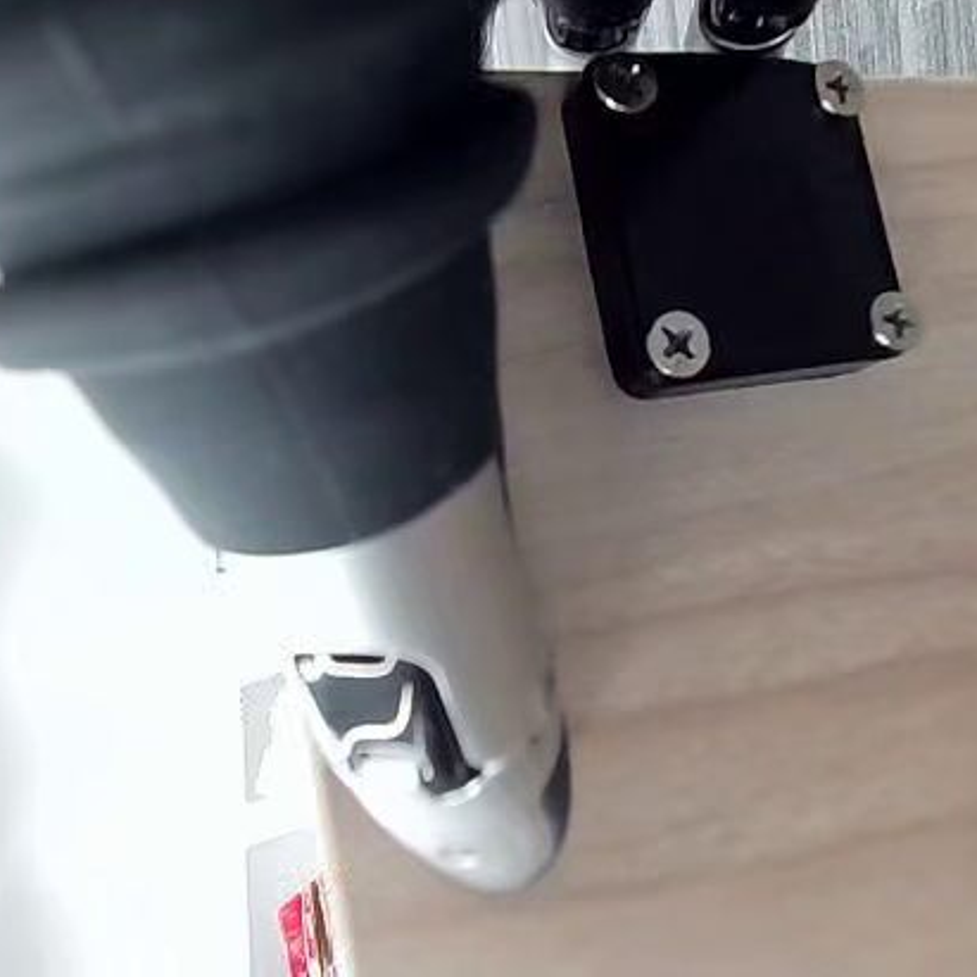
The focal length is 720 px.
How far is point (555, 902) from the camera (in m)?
0.093
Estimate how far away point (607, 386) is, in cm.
10.3
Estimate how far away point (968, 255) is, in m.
0.122
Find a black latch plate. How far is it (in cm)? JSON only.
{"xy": [745, 219], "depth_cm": 10.2}
